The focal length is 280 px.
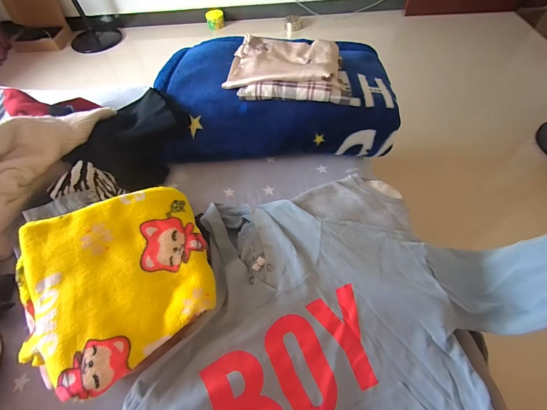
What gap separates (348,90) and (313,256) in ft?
1.458

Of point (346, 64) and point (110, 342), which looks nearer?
point (110, 342)

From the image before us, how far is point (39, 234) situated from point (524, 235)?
194.9cm

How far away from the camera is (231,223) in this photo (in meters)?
0.660

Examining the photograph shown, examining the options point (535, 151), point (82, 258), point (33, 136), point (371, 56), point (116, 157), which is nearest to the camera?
point (82, 258)

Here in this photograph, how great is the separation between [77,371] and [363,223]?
53.6 cm

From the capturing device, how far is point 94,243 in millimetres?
466

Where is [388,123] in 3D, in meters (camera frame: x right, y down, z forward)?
(0.300, -0.213, 0.719)

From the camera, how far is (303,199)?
0.591 m

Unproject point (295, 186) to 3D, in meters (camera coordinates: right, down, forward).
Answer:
(0.061, -0.052, 0.749)

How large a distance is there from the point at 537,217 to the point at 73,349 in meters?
1.872

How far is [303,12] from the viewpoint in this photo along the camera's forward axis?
7.407 ft

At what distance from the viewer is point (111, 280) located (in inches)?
17.54

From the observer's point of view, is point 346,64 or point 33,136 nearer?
point 33,136

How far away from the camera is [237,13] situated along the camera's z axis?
2.295 metres

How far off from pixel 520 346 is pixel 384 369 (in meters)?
1.355

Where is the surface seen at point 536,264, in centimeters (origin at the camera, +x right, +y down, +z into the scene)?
(48.0, 10.9, 50.1)

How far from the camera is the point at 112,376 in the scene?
0.393 meters

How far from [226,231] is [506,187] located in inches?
64.07

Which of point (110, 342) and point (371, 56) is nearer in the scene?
point (110, 342)

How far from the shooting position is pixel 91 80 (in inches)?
82.98

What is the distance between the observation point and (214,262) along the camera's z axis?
59.0 centimetres

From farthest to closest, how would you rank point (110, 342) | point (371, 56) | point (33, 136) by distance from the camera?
point (371, 56), point (33, 136), point (110, 342)
